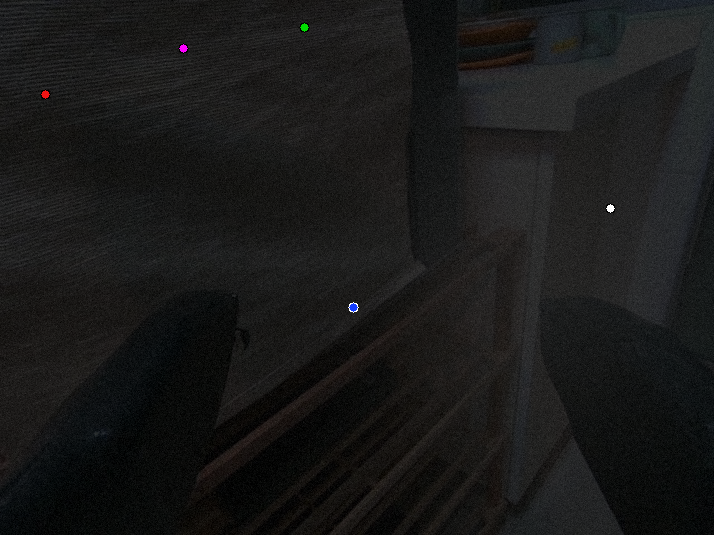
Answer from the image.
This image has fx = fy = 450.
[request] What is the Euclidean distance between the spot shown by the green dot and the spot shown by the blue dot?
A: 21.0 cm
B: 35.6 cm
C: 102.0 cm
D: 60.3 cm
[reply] A
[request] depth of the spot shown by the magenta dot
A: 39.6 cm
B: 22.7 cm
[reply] B
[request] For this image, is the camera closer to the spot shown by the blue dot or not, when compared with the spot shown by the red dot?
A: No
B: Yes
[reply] A
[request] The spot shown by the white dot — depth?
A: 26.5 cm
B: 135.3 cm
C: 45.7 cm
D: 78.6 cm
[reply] D
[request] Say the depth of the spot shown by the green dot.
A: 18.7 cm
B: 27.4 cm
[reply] B
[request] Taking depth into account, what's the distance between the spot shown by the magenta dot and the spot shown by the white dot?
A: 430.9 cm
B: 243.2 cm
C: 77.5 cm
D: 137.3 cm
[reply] C
